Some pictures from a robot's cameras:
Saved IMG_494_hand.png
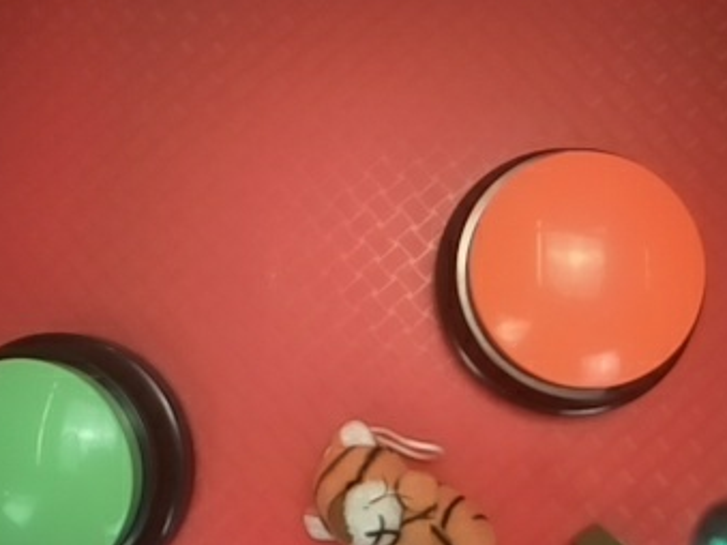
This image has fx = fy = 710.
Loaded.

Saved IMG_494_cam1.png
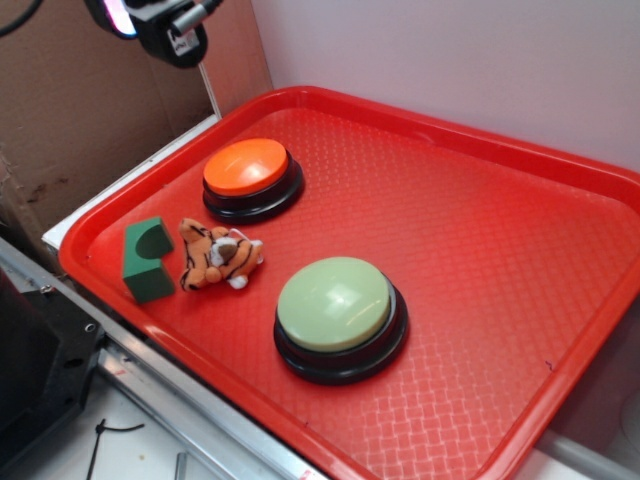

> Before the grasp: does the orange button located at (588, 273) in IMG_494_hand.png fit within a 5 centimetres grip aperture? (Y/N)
N
